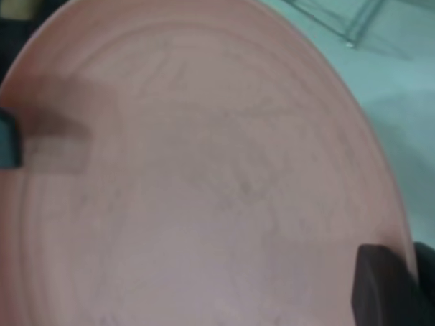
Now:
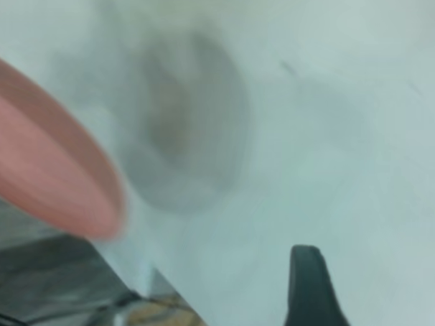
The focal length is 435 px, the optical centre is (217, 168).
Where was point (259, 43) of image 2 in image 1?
out of view
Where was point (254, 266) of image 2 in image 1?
out of view
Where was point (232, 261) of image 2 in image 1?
out of view
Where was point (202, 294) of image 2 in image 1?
out of view
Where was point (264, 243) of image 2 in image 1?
out of view
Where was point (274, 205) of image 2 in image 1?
out of view
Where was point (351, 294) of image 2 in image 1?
out of view
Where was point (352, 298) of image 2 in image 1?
out of view
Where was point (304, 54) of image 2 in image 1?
out of view
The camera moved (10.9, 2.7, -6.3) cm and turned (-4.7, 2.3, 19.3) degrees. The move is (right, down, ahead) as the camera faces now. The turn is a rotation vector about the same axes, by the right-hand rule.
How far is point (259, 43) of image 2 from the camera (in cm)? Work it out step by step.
Match in image 1: out of view, so can't triangulate
Estimated depth ≈ 29.5 cm
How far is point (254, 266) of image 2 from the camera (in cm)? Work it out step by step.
Match in image 1: out of view, so can't triangulate
Estimated depth ≈ 32.4 cm
